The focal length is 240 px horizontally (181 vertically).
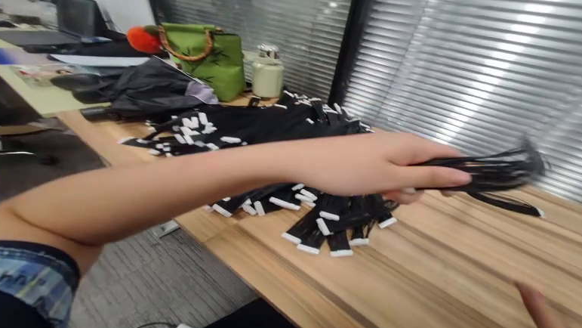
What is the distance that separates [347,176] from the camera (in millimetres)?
148

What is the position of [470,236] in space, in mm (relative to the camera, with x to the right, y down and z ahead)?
(309, 167, 375)

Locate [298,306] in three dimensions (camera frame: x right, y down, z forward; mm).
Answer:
(12, 216, 296)

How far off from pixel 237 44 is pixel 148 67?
0.227 m

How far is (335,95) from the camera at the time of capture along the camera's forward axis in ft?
2.457

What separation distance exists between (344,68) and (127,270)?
122.3cm

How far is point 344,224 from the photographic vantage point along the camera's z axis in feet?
1.253

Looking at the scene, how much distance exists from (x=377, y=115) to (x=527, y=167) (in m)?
2.921

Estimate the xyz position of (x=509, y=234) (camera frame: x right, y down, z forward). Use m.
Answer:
(0.393, 0.172, 0.381)

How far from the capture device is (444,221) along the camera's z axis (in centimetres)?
40.2

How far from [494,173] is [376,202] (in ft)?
0.940

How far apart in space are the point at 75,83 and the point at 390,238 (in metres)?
0.915

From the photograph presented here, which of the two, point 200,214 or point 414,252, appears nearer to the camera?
point 414,252

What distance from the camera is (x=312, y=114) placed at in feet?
1.802

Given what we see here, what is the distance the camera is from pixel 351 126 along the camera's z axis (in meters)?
0.567

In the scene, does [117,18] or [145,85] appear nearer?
[145,85]

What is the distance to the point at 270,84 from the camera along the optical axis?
787mm

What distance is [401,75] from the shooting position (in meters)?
3.121

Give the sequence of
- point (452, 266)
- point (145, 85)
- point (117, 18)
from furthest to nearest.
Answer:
point (117, 18)
point (145, 85)
point (452, 266)

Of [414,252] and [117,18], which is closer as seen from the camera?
[414,252]

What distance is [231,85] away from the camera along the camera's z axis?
725mm

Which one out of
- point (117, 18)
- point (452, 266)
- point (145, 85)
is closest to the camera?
point (452, 266)

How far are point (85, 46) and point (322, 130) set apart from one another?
112.0 cm
